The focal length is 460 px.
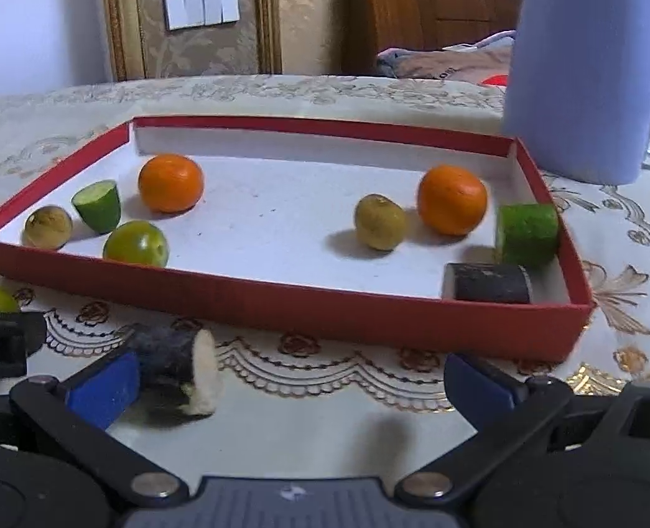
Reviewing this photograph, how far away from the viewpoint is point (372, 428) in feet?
0.54

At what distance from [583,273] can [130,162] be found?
0.34 m

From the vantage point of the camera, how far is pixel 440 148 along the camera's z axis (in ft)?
1.08

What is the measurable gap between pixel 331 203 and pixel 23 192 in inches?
8.11

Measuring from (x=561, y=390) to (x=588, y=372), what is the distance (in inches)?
4.81

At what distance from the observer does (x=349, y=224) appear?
0.28 meters

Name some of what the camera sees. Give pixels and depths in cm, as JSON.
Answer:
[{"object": "jug", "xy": [583, 50], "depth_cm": 30.4}, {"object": "stub", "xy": [180, 367], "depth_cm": 13.5}, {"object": "tray", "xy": [273, 301], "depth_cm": 18.9}]

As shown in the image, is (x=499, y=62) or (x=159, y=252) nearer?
(x=159, y=252)

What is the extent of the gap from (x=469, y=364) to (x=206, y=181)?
0.26m

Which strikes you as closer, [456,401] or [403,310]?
[456,401]

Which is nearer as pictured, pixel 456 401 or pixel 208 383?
pixel 456 401

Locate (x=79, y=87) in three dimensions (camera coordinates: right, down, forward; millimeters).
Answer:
(-400, -287, 642)

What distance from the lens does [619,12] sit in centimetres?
27.5

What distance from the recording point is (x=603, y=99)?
31.4 centimetres

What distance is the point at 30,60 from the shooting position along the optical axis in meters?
0.78

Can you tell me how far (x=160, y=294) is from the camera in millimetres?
201

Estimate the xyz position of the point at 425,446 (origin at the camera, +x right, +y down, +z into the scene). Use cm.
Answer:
(3.8, 6.7, 15.8)

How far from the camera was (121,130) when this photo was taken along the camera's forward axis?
1.134 feet
